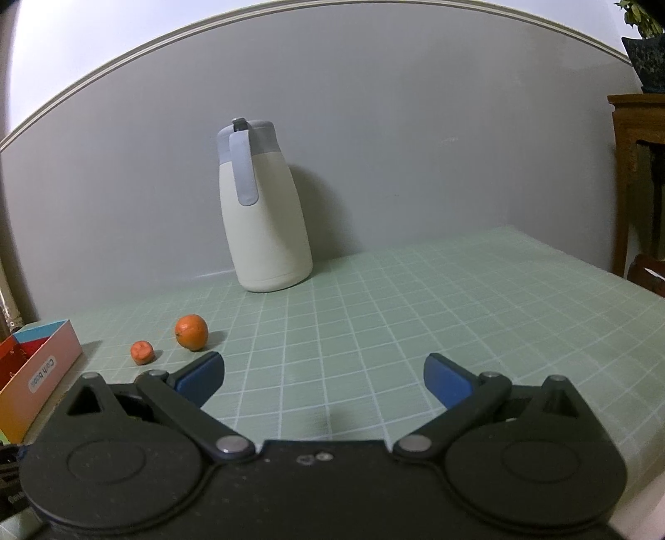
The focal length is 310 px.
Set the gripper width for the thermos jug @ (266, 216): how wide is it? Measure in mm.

123 mm

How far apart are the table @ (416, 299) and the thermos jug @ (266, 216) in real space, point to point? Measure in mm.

239 mm

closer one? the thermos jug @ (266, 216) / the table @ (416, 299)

The table

